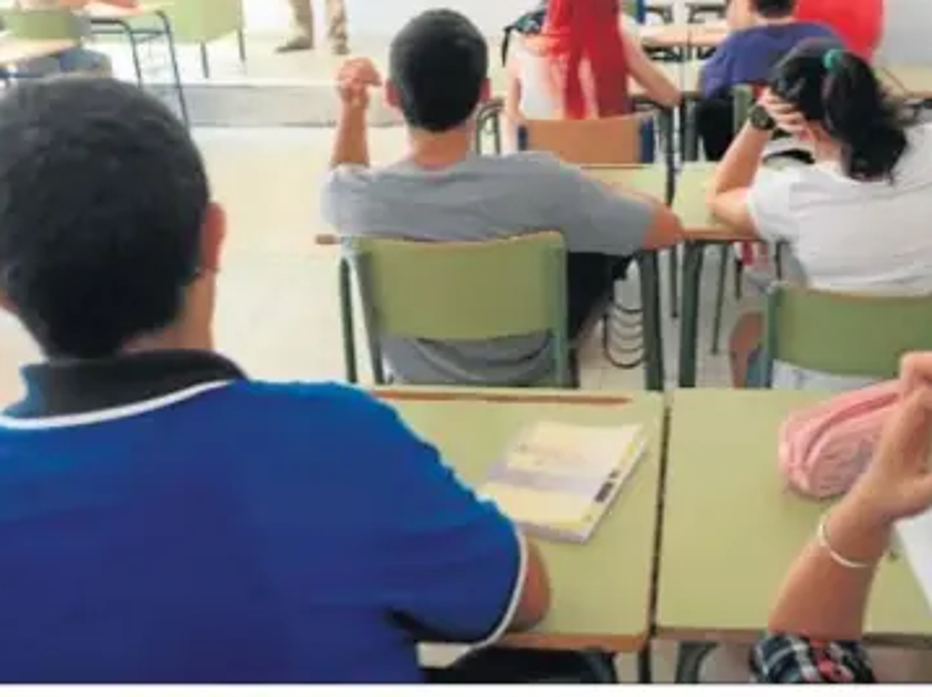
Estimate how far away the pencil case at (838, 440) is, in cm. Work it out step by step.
Endpoints: (879, 382), (825, 500)
Physical size ≈ 16.3 cm
Size in the image = √((879 − 825)² + (500 − 382)²) = 130 px
Focal length ≈ 1180 px
Depth = focal length × physical size / size in the image = 1180 × 16.3 / 130 = 148.0 cm
